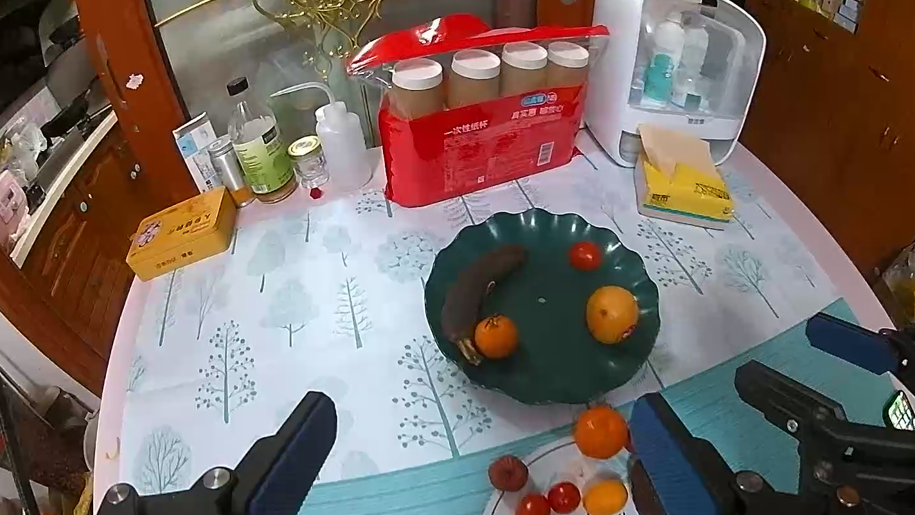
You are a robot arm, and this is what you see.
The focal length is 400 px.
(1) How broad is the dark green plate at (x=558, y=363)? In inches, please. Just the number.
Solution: 9
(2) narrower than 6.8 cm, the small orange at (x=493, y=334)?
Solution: Yep
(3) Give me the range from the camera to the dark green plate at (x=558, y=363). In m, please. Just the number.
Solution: 0.37
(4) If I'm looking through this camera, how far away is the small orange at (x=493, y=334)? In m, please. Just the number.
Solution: 0.35
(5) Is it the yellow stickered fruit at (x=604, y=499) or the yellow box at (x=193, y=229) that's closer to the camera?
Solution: yellow stickered fruit
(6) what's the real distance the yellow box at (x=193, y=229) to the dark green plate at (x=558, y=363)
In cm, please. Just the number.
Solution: 50
